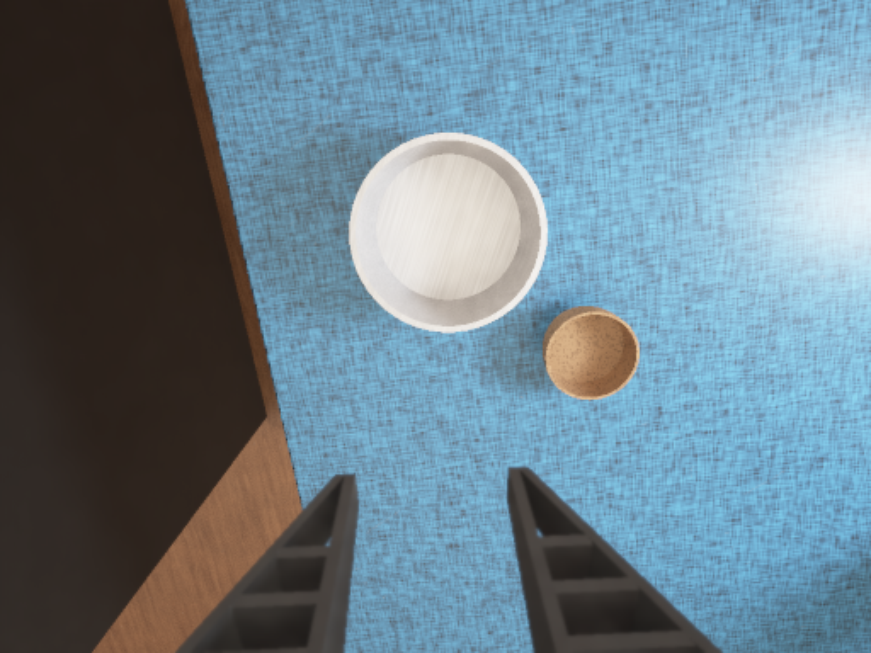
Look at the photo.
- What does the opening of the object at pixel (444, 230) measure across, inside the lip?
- 118 mm
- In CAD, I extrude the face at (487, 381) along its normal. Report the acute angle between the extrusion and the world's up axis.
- 0°
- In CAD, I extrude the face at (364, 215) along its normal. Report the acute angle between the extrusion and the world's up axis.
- 82°
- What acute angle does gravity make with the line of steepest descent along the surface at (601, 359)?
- 90°
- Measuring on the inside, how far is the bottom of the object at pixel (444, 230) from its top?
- 48 mm
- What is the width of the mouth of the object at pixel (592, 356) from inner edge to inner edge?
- 62 mm
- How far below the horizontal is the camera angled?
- 74°
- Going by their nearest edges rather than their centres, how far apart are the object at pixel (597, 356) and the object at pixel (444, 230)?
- 39 mm
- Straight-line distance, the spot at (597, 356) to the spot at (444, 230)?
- 149 mm
